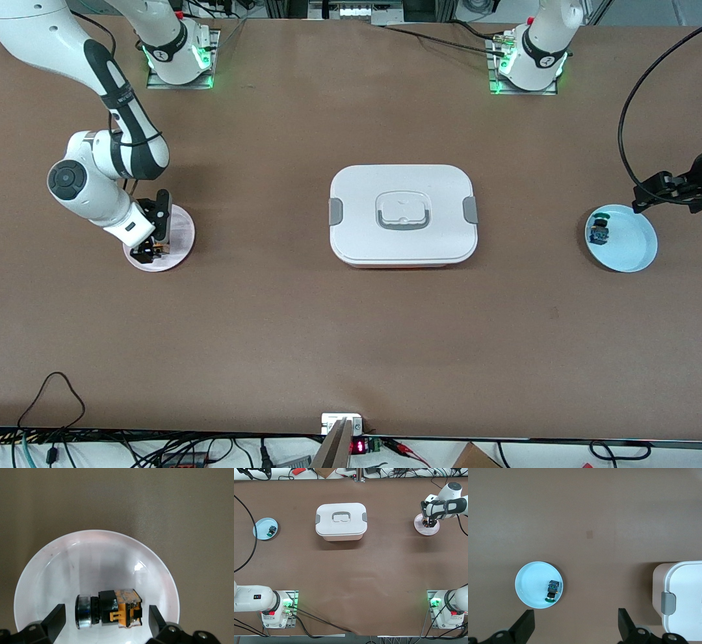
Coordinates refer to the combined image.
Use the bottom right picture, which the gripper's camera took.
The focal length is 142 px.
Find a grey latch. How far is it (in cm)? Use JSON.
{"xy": [668, 603], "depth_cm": 39.8}
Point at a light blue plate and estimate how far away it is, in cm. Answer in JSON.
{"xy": [528, 585], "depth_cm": 55.5}
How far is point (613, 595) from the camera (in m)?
0.557
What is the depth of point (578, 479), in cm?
52.0
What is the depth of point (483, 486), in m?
0.527
